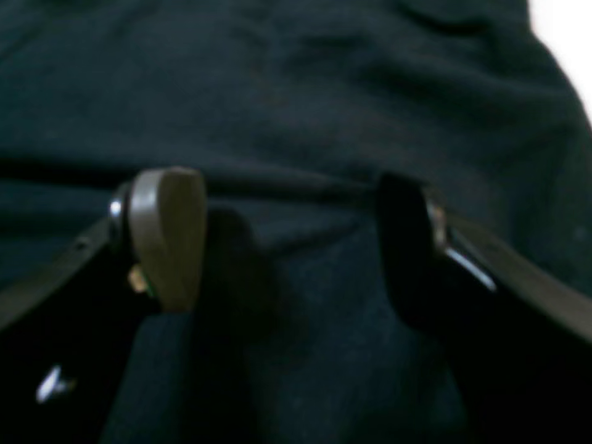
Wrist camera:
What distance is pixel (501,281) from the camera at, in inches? approximately 2.5in
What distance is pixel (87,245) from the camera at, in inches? approximately 2.9in
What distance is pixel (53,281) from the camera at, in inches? approximately 2.4in
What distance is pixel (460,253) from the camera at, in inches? approximately 2.8in
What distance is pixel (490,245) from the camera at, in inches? approximately 2.8in
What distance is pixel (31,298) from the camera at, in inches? approximately 2.3in
